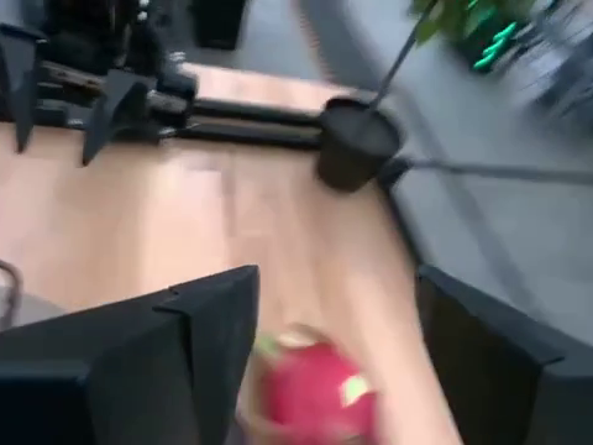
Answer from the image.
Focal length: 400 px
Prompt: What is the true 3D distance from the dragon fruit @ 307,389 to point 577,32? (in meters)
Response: roughly 3.47 m

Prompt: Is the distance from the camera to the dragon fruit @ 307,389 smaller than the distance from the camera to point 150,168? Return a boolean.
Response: true

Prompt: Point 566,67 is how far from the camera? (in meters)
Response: roughly 2.87 m

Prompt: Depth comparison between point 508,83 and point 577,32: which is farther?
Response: point 508,83

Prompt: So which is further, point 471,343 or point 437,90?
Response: point 437,90

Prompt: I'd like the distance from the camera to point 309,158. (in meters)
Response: roughly 0.61 m

